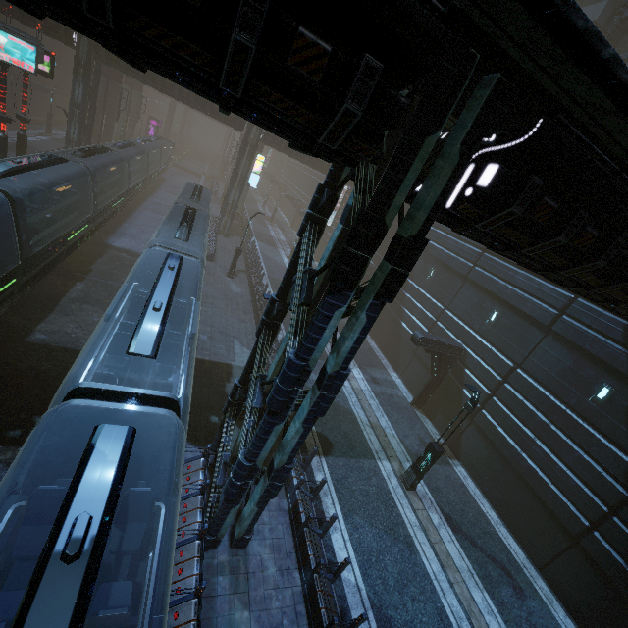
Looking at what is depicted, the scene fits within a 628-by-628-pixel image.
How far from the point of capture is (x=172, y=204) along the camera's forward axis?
40094 millimetres

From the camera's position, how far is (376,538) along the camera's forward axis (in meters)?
11.1

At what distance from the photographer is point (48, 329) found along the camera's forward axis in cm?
1434

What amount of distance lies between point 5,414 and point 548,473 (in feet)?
67.9

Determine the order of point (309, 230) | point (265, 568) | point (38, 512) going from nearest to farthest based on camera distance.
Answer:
point (38, 512) < point (309, 230) < point (265, 568)

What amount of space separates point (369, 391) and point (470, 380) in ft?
18.8

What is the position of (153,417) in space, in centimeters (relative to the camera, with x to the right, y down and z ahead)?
(-308, 198, 602)

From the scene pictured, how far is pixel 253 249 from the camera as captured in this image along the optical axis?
3206 cm

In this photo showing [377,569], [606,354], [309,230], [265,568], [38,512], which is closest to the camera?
[38,512]

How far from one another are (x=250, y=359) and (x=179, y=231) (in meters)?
8.27

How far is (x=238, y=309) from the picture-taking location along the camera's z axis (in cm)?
2130

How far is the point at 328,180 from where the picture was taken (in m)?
7.07

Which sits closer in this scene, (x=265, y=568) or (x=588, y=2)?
(x=265, y=568)

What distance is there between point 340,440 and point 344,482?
7.10 ft

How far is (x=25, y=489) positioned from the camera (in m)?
6.12

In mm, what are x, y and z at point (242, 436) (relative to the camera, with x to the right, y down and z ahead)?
(-1762, 3026, 7777)

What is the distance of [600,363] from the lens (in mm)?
12859

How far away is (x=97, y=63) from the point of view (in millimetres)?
26078

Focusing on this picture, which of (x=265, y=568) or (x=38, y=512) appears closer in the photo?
(x=38, y=512)

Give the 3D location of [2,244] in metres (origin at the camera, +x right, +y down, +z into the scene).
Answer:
(-11.64, -2.59, 11.73)

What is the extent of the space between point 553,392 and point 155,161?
45719 mm

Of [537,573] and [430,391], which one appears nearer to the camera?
[537,573]

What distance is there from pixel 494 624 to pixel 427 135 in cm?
1459
